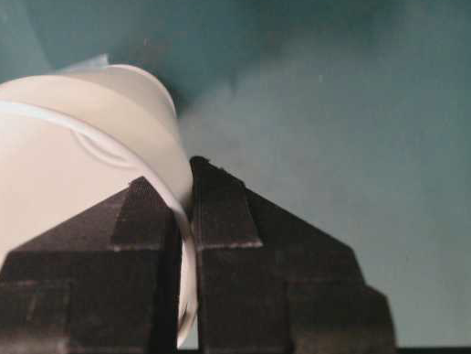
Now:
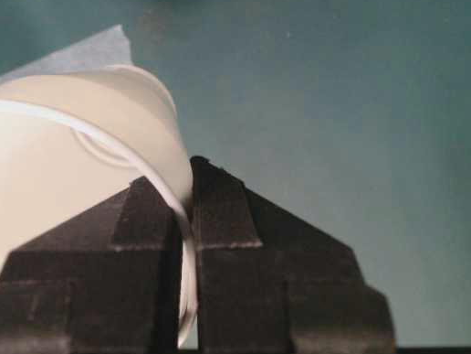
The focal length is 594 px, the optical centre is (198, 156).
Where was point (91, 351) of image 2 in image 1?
on the gripper
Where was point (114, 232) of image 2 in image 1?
on the gripper
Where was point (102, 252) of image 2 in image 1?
on the gripper
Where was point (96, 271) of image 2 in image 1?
on the gripper
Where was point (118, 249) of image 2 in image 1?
on the gripper
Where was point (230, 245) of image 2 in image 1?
on the gripper
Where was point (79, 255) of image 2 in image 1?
on the gripper
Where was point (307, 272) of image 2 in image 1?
on the gripper
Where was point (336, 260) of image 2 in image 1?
on the gripper
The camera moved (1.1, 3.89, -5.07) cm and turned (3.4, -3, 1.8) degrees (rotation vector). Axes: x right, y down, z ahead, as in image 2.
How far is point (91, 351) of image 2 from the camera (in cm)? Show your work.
In image 1: it moves with the camera, so can't triangulate
Depth by eye ≈ 7.8 cm
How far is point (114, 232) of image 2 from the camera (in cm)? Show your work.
In image 1: it moves with the camera, so can't triangulate
Depth by eye ≈ 9.8 cm
